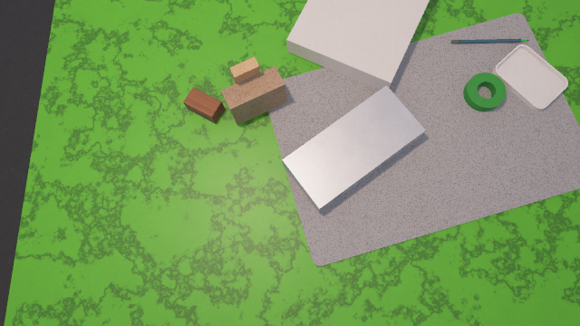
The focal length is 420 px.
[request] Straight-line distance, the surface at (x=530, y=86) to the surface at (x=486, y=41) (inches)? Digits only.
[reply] 4
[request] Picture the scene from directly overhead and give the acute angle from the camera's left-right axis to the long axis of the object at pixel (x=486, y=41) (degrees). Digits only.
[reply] 0
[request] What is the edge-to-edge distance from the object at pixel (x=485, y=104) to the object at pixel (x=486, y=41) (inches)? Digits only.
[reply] 3
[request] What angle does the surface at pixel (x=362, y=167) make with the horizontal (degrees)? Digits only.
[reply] 0
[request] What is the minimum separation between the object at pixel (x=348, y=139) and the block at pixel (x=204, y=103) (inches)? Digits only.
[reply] 6
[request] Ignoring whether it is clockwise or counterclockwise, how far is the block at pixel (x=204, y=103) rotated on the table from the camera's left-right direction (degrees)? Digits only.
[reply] 29
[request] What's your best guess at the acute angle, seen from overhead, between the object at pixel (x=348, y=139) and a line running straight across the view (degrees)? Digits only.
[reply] 36
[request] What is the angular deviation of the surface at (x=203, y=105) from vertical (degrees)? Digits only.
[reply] 89
